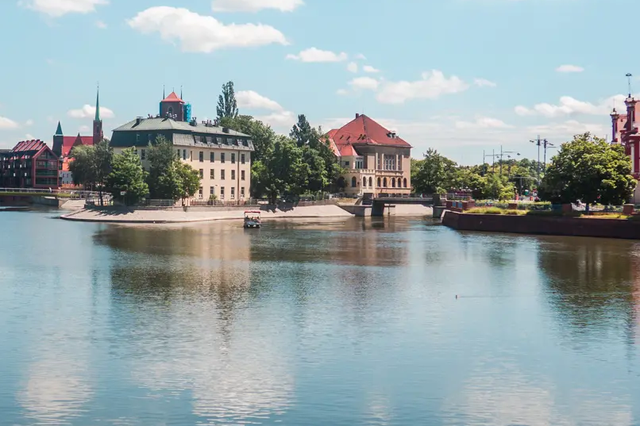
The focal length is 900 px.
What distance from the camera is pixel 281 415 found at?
87.6ft

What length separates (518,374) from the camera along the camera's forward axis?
33530 millimetres

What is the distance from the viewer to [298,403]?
92.2ft

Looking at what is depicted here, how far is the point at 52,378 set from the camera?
3007cm

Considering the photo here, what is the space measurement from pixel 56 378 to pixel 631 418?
58.6 ft

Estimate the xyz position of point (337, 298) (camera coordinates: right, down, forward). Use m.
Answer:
(0.93, 4.85, 52.50)

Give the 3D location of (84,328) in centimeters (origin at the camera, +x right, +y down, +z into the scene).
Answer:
(-1044, 516, 3967)

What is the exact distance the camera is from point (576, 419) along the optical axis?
90.7 ft

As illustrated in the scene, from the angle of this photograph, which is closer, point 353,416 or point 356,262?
point 353,416

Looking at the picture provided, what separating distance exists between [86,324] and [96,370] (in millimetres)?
10140

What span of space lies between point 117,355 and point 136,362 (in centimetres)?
128

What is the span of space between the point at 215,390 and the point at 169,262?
45186 mm

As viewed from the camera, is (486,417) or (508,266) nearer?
(486,417)

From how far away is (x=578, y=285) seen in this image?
6188cm

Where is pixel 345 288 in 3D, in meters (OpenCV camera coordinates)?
(1.47, 4.69, 57.69)

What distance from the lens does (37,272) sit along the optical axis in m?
63.1

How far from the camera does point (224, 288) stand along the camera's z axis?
56217 mm

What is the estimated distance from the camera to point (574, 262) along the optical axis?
257ft

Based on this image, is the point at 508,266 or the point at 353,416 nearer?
the point at 353,416

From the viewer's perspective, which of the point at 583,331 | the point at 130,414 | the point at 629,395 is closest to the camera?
the point at 130,414

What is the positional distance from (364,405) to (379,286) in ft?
102

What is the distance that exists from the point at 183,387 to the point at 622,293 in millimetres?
35532

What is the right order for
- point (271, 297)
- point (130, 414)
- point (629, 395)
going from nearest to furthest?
1. point (130, 414)
2. point (629, 395)
3. point (271, 297)
